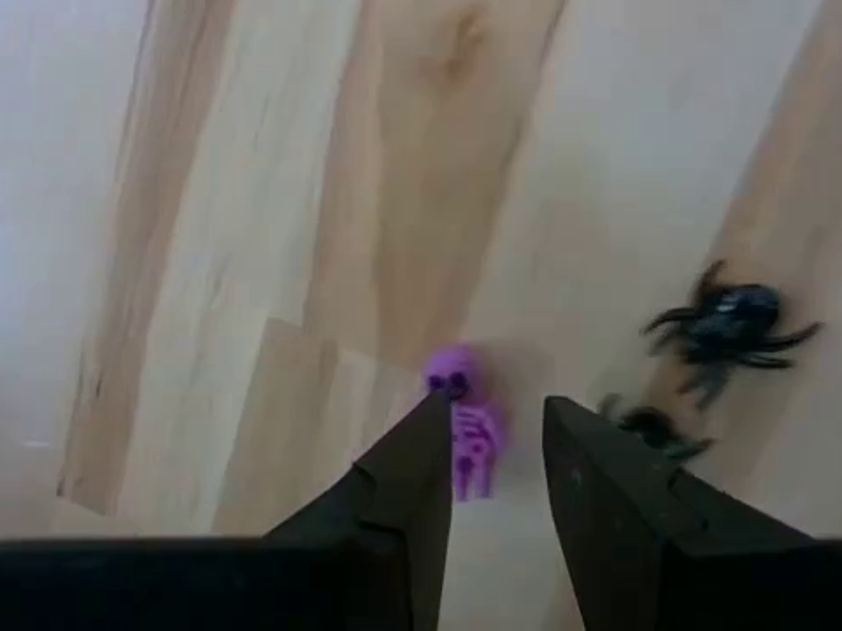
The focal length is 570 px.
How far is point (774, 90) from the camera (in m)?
0.111
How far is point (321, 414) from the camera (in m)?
0.138
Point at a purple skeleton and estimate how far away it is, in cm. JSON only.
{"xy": [467, 421], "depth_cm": 13.0}
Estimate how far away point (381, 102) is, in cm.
12.0
